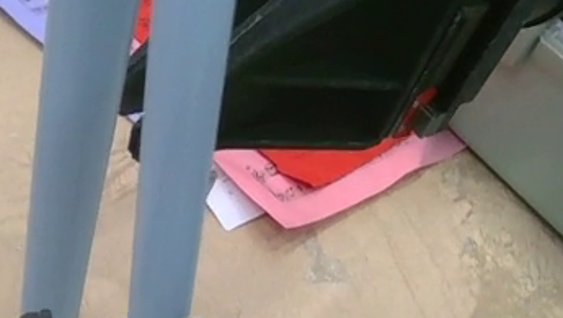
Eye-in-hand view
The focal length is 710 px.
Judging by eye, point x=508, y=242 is 51 centimeters from the camera.
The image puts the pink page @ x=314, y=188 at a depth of 47 centimeters.
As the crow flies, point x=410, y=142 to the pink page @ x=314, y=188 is 10 centimeters.
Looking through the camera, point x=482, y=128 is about 54 centimeters away.
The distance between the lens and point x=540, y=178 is 52 centimeters.
